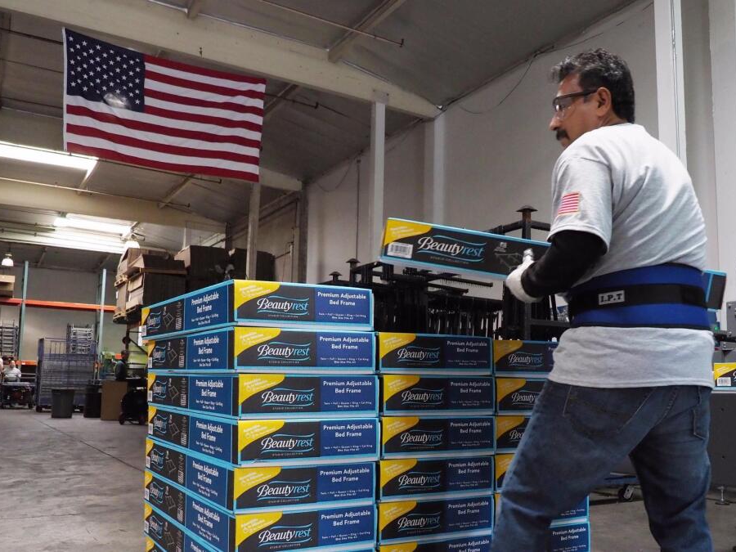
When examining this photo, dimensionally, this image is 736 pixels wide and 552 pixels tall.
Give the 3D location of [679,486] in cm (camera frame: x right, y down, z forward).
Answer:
(73, 49, 160)

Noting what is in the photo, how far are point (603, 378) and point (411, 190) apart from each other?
32.7 feet

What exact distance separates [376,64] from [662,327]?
9.10 metres

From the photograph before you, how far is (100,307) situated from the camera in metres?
24.0

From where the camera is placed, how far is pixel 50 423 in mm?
13442

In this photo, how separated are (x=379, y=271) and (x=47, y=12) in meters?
6.79

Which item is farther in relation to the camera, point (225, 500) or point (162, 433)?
point (162, 433)

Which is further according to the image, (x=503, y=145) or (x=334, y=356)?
(x=503, y=145)

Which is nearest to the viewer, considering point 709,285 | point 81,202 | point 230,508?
point 230,508

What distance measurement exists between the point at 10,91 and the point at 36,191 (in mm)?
4894

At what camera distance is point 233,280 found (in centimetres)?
221

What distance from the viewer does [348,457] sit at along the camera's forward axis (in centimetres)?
225

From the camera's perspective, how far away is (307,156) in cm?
1370

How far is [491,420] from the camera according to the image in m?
2.46

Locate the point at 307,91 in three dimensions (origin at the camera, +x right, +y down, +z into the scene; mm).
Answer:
(-974, -3008, 11350)

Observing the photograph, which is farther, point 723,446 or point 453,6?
point 453,6

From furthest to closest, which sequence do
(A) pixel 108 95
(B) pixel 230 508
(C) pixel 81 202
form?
(C) pixel 81 202
(A) pixel 108 95
(B) pixel 230 508

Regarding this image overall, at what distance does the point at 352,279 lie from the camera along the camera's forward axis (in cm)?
343

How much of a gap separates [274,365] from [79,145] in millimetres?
6521

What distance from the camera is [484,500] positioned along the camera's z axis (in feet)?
7.96

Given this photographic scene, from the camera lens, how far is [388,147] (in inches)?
479

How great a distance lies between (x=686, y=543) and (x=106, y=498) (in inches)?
173

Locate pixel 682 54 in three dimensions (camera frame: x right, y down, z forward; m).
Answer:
(3.06, -2.16, 6.64)
